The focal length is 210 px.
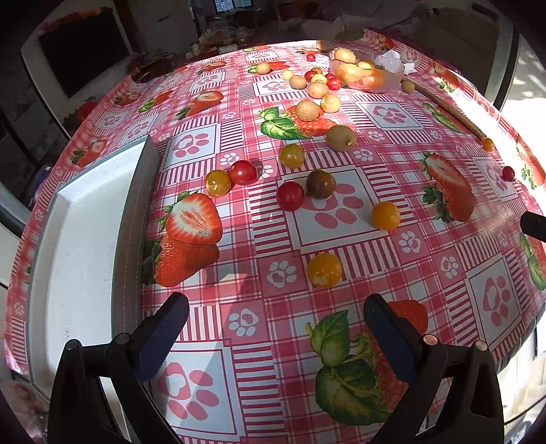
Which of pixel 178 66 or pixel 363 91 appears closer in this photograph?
pixel 363 91

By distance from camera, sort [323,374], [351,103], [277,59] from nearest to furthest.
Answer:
1. [323,374]
2. [351,103]
3. [277,59]

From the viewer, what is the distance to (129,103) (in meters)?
0.382

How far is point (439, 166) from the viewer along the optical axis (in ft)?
0.535

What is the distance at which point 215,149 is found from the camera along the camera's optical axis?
8.16 inches

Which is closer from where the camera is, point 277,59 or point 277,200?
point 277,200

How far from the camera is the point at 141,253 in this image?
15.2 cm

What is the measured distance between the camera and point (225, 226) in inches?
6.26

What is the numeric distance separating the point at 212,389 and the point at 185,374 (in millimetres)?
21

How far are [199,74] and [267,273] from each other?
50.4cm

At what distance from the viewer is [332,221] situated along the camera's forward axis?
0.493ft

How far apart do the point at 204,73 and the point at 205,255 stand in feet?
1.512

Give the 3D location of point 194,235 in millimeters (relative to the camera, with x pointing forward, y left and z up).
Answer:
(159, 64, -1)

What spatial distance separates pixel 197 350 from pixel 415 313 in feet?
0.478

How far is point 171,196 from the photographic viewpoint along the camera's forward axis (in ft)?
0.598

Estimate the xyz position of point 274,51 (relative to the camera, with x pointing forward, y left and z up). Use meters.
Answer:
(0.400, 0.001, 0.477)

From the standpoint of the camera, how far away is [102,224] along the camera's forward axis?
178 mm

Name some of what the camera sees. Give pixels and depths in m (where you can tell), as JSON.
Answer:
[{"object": "kiwi", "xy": [340, 137], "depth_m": 0.167}, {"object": "strawberry-print tablecloth", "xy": [341, 342], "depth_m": 0.111}, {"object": "glass bowl", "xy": [365, 73]}, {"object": "white tray", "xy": [78, 246]}]
